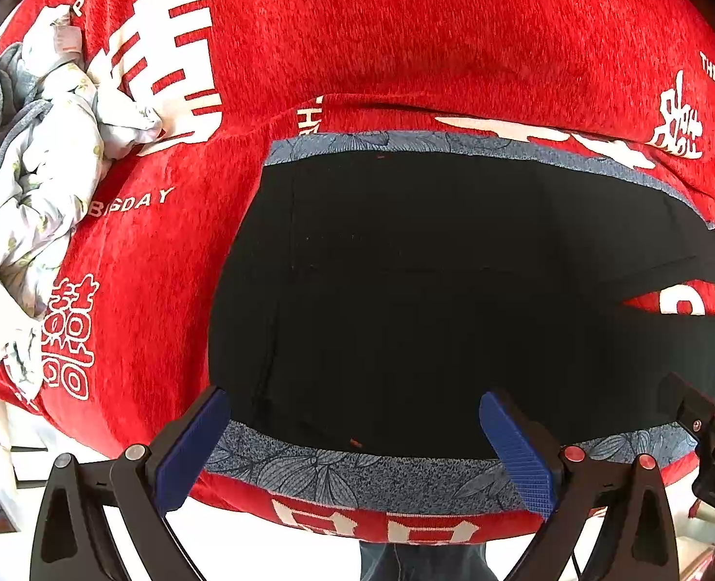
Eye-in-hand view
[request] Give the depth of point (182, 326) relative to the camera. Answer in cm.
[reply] 27.4
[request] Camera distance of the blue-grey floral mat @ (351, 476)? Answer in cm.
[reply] 18.8
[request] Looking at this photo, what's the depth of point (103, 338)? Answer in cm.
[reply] 26.2
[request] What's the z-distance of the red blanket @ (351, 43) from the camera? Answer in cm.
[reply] 27.3
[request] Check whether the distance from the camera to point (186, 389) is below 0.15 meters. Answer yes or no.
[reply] No.
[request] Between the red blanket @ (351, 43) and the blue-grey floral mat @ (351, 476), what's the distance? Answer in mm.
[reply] 446
